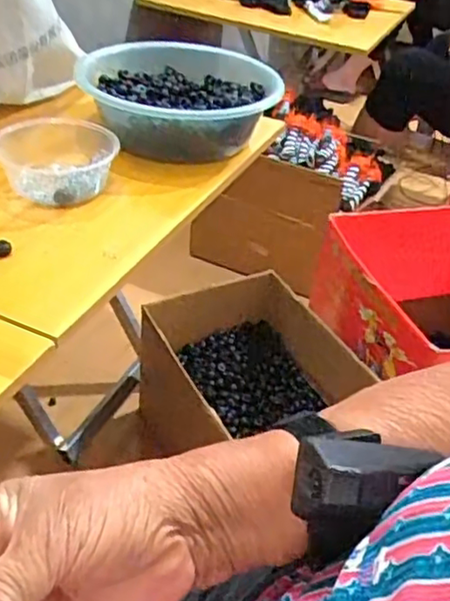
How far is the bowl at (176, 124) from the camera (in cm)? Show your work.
Edge pixels: (74, 77), (283, 96)
Real span ≈ 29.0 cm
Span in pixels = √((283 - 74)² + (96 - 77)²) = 210 px
Focal length ≈ 630 px
Depth = focal length · real span / span in pixels = 630 · 29.0 / 210 = 87.0 cm
